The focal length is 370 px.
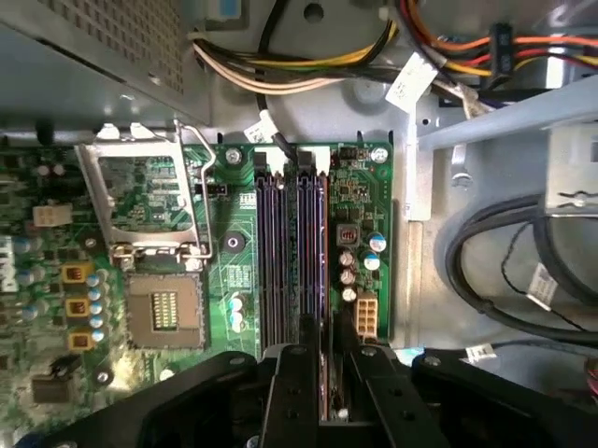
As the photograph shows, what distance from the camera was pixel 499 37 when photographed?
150 millimetres

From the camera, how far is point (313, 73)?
178 millimetres

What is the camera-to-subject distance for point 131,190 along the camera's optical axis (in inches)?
7.32

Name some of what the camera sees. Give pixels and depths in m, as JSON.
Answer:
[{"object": "white connector", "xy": [366, 315], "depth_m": 0.182}]

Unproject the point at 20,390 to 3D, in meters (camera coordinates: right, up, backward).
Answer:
(-0.155, -0.090, -0.203)

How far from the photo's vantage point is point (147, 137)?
0.157m

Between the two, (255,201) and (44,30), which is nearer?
(44,30)

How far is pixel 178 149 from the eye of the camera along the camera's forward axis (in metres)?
0.156

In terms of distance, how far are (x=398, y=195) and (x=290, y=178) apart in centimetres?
5.9

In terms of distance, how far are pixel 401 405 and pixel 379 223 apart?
0.114 meters

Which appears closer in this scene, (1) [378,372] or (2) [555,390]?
(1) [378,372]

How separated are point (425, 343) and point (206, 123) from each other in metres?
0.169

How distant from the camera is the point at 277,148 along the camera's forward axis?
0.176 meters

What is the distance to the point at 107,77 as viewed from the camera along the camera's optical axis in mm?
93

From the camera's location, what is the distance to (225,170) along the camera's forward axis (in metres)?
0.184

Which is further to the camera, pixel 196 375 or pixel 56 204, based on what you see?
pixel 56 204

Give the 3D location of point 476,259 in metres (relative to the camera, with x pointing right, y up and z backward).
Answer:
(0.098, -0.018, -0.203)

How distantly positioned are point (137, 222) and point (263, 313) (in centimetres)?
7.9
